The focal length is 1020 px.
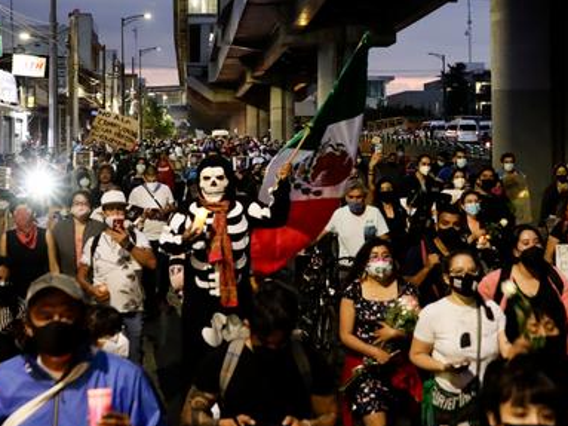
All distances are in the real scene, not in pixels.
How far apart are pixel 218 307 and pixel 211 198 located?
110 cm

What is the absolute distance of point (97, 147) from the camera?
111ft

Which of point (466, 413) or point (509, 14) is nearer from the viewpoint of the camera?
point (466, 413)

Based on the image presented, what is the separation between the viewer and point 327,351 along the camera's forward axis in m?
8.09

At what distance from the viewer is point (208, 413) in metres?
4.60

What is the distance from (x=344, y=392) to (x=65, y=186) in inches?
522

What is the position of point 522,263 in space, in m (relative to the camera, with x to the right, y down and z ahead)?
(1.56, 0.33, 6.71)

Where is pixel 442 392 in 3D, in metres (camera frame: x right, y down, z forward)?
(0.89, 1.01, 5.74)

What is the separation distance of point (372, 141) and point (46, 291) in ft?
120

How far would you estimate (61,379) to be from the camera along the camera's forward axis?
3669mm

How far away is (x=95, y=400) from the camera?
11.8ft

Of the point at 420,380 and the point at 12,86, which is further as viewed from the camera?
the point at 12,86

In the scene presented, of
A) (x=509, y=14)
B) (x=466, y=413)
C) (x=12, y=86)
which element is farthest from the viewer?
(x=12, y=86)

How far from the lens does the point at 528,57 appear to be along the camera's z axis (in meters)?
24.4

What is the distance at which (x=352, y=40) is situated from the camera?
1901 inches

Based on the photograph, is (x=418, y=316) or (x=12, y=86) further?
(x=12, y=86)

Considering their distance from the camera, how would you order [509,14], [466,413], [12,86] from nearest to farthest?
[466,413], [509,14], [12,86]

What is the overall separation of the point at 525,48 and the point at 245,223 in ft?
55.7

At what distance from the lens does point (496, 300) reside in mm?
6779

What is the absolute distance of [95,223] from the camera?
9.45m

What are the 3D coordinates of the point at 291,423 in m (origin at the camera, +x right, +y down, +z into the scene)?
(0.03, 0.92, 4.46)

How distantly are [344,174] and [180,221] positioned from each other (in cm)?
201

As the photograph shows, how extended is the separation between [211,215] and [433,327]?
3.27 meters
